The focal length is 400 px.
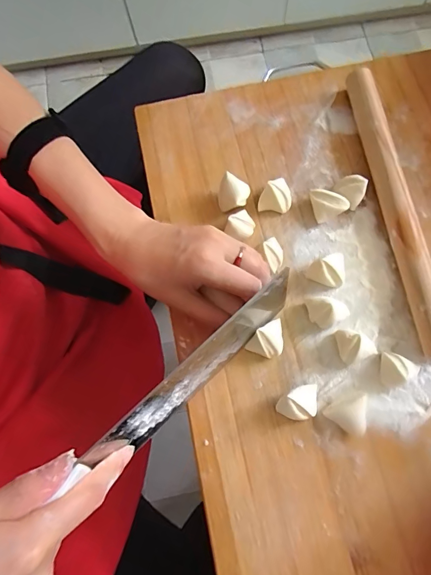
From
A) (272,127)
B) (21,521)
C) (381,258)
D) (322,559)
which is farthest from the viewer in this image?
(272,127)

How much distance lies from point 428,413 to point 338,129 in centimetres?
26.9

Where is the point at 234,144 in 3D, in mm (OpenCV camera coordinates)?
(20, -141, 379)

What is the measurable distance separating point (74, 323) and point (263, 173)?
0.304 m

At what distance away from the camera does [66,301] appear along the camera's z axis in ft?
1.631

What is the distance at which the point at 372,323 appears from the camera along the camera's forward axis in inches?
12.89

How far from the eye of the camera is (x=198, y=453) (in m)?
0.315

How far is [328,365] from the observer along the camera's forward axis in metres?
0.321

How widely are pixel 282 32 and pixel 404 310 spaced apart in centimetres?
111.6

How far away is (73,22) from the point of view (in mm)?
985

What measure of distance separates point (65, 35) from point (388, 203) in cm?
104.3

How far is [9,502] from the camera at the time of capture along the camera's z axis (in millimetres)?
217

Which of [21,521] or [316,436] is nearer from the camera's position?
[21,521]

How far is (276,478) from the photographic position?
11.94 inches

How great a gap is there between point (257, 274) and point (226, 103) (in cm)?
20.7

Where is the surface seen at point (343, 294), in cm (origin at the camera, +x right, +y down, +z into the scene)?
(11.1, 0.5, 33.3)

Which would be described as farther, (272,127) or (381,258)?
(272,127)

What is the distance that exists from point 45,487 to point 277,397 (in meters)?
0.170

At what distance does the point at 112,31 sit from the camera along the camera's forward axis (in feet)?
3.247

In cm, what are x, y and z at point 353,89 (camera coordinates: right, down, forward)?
(13.8, -19.8, 37.5)

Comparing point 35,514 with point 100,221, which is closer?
point 35,514

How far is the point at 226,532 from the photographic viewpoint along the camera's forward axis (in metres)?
0.301

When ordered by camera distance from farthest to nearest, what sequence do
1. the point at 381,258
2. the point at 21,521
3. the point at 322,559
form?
1. the point at 381,258
2. the point at 322,559
3. the point at 21,521
